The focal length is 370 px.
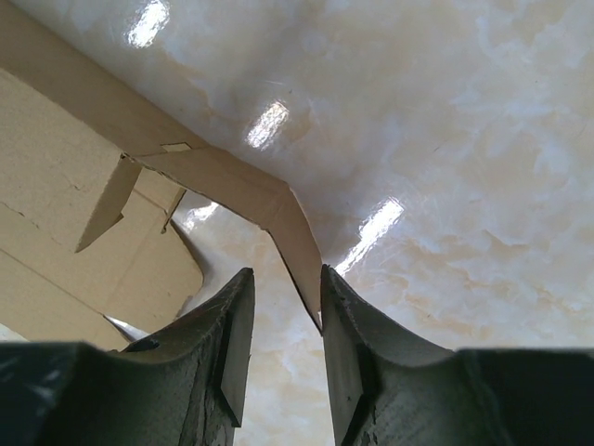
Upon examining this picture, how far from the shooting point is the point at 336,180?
21.2cm

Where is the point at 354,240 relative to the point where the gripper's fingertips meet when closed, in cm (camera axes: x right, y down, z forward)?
(3.8, -1.2, 7.1)

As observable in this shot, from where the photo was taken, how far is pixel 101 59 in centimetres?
20.7

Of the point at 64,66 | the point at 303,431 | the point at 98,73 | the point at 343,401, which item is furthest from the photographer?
the point at 303,431

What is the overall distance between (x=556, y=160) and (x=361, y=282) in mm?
128

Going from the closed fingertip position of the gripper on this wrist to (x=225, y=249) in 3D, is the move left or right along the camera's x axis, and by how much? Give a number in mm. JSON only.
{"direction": "left", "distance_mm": 41}

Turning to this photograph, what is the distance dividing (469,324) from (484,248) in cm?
5.0

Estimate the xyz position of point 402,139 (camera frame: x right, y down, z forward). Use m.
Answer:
(0.059, -0.048, 0.203)

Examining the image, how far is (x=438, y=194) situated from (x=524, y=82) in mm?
72

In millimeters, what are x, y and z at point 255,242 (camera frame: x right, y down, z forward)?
(-26, 10, 226)

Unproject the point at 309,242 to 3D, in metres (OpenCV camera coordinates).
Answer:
(0.007, 0.009, 0.207)

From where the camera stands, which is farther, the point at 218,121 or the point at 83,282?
the point at 83,282

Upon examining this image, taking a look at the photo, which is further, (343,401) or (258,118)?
(258,118)

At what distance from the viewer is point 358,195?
21.3 centimetres

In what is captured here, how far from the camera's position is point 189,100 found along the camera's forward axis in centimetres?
20.8

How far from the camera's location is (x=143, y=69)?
206mm

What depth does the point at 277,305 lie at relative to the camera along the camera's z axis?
0.235 metres

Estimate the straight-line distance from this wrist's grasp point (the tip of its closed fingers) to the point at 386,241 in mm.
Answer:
90

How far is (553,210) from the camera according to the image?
0.205 m

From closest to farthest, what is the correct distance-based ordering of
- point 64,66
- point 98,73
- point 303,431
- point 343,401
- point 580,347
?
1. point 343,401
2. point 64,66
3. point 98,73
4. point 580,347
5. point 303,431

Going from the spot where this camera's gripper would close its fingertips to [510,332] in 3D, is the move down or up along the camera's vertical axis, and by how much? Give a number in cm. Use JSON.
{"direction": "down", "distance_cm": 4.6}

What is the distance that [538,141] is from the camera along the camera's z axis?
0.196m

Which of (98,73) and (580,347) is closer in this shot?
(98,73)

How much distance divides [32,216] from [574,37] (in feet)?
0.871

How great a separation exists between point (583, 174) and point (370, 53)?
0.135m

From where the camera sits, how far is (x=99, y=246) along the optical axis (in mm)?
235

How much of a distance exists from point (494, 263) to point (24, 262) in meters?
0.303
